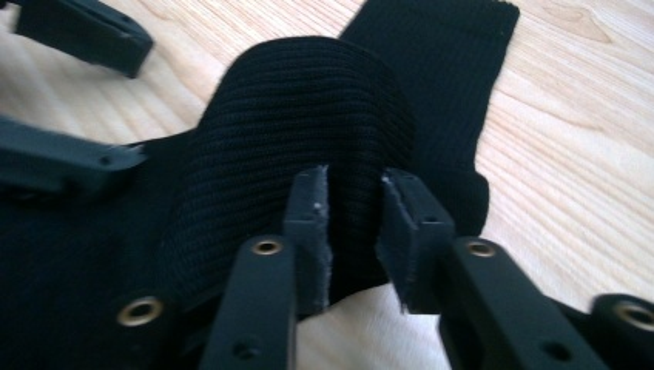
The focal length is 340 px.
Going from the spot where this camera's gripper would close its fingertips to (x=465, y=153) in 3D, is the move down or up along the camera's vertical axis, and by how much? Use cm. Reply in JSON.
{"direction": "up", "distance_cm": 1.9}

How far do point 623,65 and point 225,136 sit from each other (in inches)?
7.83

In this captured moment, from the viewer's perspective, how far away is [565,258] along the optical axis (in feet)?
0.39

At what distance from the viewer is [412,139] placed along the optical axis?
115mm

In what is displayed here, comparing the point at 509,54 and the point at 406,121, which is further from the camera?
the point at 509,54

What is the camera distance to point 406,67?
0.15 m

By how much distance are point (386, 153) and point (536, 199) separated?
71 millimetres

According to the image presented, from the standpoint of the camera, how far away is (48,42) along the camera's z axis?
123 millimetres

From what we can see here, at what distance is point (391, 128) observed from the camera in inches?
4.05

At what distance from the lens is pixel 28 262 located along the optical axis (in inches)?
3.78

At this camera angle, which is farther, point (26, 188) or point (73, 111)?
point (73, 111)

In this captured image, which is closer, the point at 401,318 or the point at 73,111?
the point at 401,318

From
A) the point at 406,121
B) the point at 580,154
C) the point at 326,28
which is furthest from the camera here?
the point at 326,28

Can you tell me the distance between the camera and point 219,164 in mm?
86

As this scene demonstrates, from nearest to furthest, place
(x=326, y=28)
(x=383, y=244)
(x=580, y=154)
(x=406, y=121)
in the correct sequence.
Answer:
(x=383, y=244)
(x=406, y=121)
(x=580, y=154)
(x=326, y=28)

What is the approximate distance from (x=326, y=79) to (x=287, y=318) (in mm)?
64

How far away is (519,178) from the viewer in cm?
13.2

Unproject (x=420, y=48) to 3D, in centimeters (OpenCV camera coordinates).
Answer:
(4.6, -6.6, 16.2)

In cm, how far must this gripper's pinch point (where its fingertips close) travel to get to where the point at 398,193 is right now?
3.1

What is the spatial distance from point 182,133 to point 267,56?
56 millimetres

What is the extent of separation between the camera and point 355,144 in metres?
0.09

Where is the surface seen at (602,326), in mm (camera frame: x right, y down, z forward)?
(45, 23, 54)

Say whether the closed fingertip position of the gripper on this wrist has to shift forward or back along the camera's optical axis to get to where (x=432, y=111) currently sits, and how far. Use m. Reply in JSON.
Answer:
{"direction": "forward", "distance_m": 0.032}

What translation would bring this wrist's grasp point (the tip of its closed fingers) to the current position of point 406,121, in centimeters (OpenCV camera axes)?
(1.8, -2.8, 0.1)

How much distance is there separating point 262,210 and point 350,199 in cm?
2.4

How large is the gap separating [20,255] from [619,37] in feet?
0.91

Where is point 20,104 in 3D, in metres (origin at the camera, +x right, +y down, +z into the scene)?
(-0.121, -0.032, 0.132)
